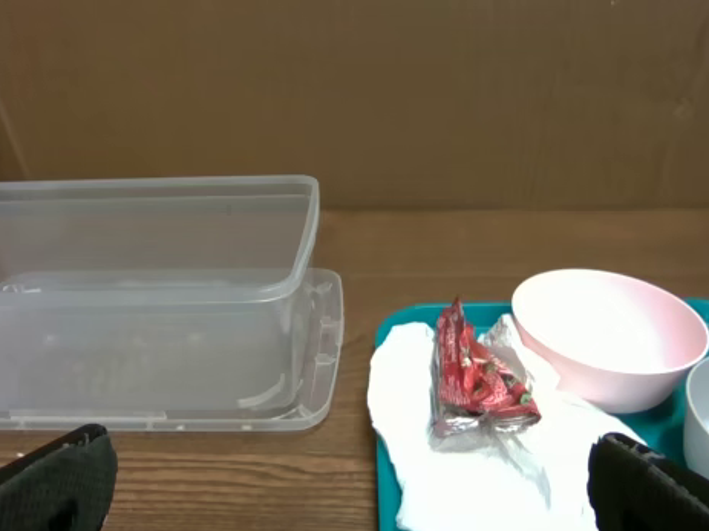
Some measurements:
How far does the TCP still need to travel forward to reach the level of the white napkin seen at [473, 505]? 10.3 cm
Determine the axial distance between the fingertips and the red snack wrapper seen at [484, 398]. 16.5 cm
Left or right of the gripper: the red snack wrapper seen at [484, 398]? right
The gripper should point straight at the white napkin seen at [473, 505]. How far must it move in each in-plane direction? 6.0 cm to the right; 14.1 cm down
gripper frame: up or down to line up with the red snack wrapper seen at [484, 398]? down
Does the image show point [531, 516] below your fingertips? yes
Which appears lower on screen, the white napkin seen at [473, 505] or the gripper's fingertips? the white napkin seen at [473, 505]
